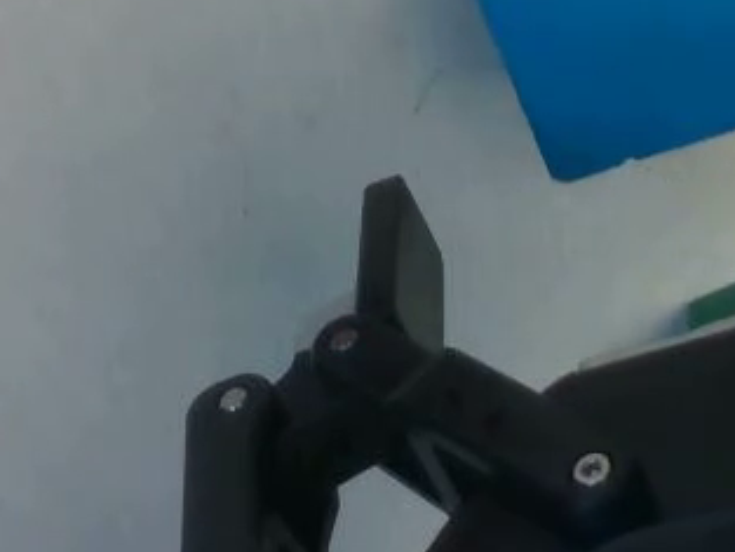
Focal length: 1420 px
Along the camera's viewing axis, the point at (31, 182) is 355 mm out.
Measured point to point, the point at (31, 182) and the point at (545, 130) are 140 mm apart.
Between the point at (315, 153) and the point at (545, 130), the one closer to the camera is the point at (545, 130).
